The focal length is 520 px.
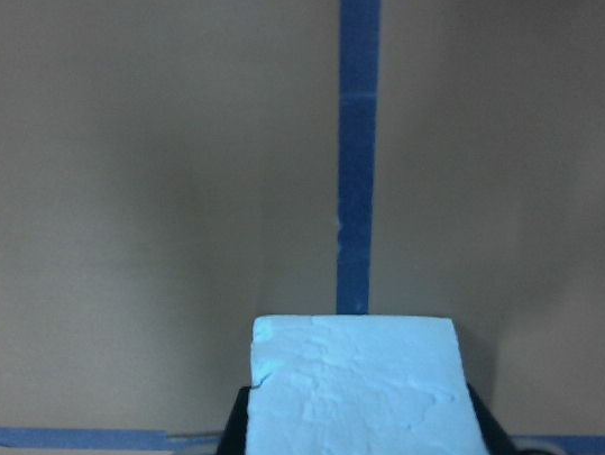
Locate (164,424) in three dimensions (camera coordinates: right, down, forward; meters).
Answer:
(-0.049, 0.070, 0.186)

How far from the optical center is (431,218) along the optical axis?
0.488ft

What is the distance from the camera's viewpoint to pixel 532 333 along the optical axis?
0.537 feet

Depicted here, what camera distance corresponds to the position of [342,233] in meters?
0.152

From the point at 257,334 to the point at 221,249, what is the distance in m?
0.027

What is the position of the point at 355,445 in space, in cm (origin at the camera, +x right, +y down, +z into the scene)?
(1.3, 5.2, 12.5)

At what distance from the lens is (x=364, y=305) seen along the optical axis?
16.2 cm

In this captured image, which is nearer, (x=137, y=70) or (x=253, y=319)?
(x=137, y=70)

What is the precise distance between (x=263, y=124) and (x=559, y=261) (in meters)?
0.095

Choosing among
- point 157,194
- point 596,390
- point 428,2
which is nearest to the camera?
point 428,2

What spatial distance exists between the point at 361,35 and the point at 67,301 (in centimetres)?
12.0

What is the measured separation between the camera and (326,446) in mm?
125

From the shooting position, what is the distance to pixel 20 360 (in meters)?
0.177

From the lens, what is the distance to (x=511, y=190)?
0.144m

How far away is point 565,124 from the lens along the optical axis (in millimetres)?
136

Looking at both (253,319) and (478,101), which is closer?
(478,101)

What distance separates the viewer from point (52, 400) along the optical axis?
7.23 inches

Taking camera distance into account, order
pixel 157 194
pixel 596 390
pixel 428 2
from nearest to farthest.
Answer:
pixel 428 2, pixel 157 194, pixel 596 390

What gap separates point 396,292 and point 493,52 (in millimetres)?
73

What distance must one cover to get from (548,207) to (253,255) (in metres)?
0.086

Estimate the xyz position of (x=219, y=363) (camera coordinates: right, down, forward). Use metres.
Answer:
(-0.028, 0.045, 0.174)

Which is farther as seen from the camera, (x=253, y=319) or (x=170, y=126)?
(x=253, y=319)

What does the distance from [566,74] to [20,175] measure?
0.150 m
